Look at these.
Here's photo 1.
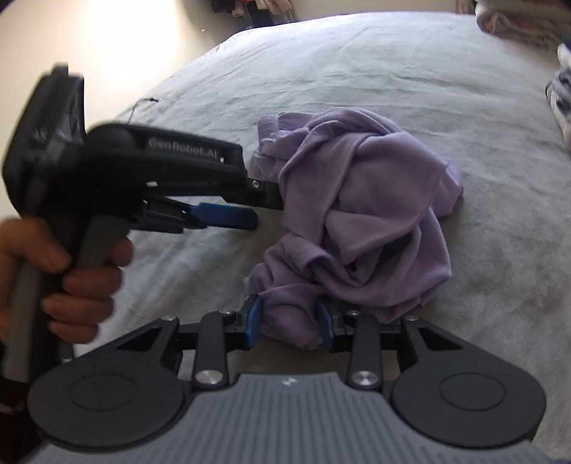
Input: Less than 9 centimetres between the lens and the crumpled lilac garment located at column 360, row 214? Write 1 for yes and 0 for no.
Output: 0
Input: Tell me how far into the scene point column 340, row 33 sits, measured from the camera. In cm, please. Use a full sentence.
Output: Looking through the camera, point column 340, row 33 is about 67.7 centimetres away.
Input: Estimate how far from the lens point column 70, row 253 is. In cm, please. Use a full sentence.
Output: Looking through the camera, point column 70, row 253 is about 11.0 centimetres away.
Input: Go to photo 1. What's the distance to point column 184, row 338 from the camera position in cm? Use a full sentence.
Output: Point column 184, row 338 lies at roughly 8.4 centimetres from the camera.
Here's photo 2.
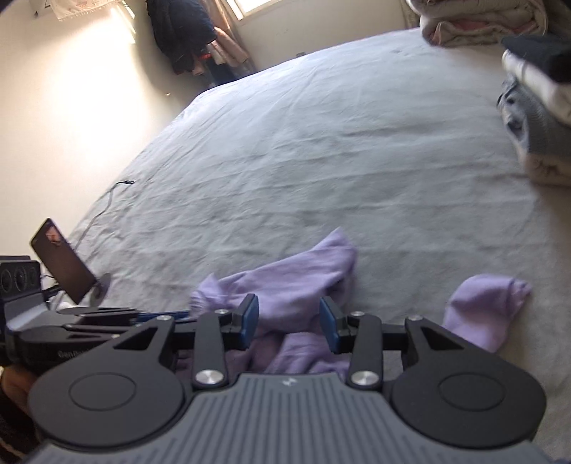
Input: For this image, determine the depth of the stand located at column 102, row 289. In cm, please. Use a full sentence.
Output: Looking through the camera, the stand located at column 102, row 289 is about 43.5 centimetres away.
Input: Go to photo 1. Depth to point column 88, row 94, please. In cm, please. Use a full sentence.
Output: Point column 88, row 94 appears at a camera distance of 117.1 centimetres.
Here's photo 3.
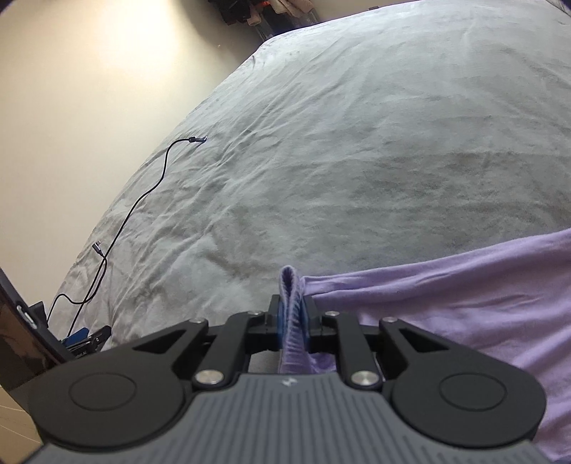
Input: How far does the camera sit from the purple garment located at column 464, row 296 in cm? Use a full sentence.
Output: The distance between the lens and the purple garment located at column 464, row 296 is 11.5 centimetres.
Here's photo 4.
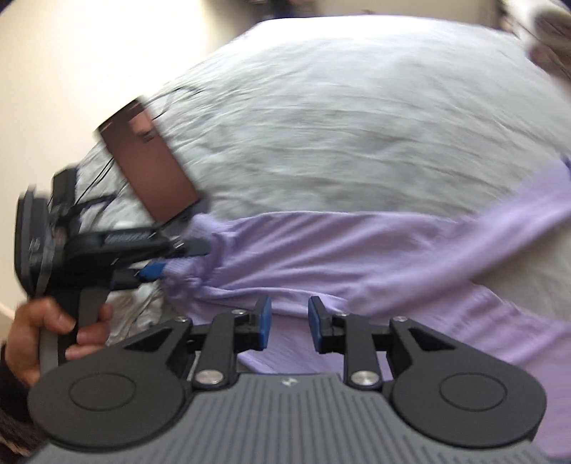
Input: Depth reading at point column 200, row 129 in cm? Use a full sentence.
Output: From where the picture was taken, point column 200, row 129 is about 55.3 centimetres away.
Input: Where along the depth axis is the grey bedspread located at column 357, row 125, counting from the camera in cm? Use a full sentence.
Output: The camera is separated from the grey bedspread located at column 357, row 125 by 37.0 centimetres.
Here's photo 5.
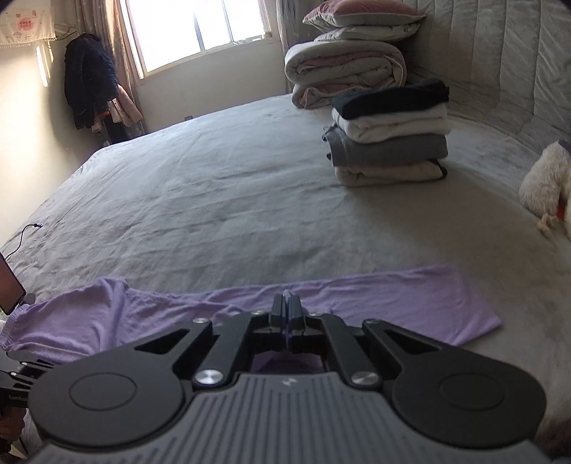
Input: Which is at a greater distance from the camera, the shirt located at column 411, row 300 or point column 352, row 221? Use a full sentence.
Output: Measured from the camera, the farther of the shirt located at column 411, row 300 and point column 352, row 221 is point column 352, row 221.
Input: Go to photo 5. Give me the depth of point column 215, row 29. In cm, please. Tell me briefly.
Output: Point column 215, row 29 is at a depth of 194.3 centimetres.
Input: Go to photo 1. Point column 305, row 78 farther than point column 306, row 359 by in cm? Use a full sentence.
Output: Subtracting the depth of point column 306, row 359 from that of point column 305, row 78 gives 28.7 centimetres.
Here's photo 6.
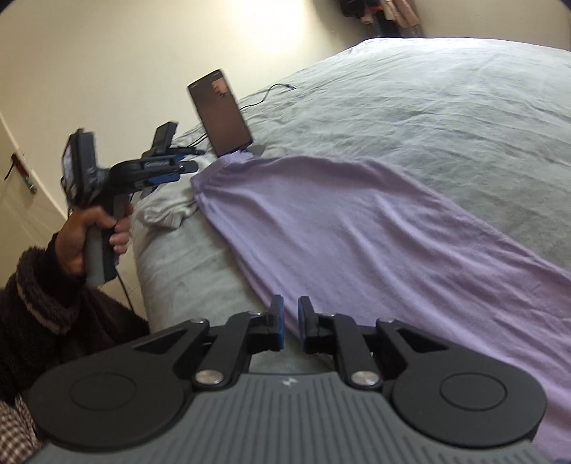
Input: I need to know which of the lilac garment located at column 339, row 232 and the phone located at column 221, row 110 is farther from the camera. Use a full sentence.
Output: Comparing how far the lilac garment located at column 339, row 232 and the phone located at column 221, row 110 are from the camera, the farther is the phone.
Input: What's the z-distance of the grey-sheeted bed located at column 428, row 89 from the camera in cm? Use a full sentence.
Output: From where the picture was taken, the grey-sheeted bed located at column 428, row 89 is about 42.5 centimetres away.
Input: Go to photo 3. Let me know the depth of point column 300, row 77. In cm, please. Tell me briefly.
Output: Point column 300, row 77 sits 51.5 centimetres from the camera.
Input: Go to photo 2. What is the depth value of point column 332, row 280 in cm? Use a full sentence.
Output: Along the camera's viewing axis, point column 332, row 280 is 16.2 centimetres out.
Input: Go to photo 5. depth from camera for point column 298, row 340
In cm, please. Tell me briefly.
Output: The scene depth at point column 298, row 340 is 8.9 centimetres.
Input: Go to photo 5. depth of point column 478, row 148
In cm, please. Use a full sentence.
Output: The range from the camera to point column 478, row 148 is 45.7 centimetres.
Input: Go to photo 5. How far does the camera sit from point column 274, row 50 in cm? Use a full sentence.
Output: The camera is separated from point column 274, row 50 by 204.8 centimetres.
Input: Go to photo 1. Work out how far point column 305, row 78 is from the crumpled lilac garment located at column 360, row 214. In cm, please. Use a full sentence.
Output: A string stretched from point column 305, row 78 to the crumpled lilac garment located at column 360, row 214 would measure 42.1 centimetres.
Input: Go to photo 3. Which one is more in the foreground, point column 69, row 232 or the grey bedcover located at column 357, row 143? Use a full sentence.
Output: Of point column 69, row 232 and the grey bedcover located at column 357, row 143, the shallower in depth is the grey bedcover located at column 357, row 143.
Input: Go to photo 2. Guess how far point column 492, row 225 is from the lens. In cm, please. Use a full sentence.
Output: The camera sees point column 492, row 225 at a depth of 19.0 centimetres.
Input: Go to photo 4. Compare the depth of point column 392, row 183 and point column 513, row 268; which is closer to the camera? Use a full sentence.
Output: Of point column 392, row 183 and point column 513, row 268, nearest the camera position is point column 513, row 268.
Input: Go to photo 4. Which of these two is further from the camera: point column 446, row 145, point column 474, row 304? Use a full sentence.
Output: When point column 446, row 145 and point column 474, row 304 are compared by camera distance, the farther is point column 446, row 145.
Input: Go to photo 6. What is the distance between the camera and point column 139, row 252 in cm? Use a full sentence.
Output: The camera is separated from point column 139, row 252 by 40.2 centimetres.
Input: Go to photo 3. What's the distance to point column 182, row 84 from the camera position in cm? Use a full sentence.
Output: From the lens, point column 182, row 84 is about 145.0 centimetres away.
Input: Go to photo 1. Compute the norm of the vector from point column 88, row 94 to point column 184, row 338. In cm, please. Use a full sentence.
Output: distance from point column 88, row 94 to point column 184, row 338 is roughly 192.8 centimetres
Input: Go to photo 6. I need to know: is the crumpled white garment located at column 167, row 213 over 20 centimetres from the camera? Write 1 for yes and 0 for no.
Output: 1
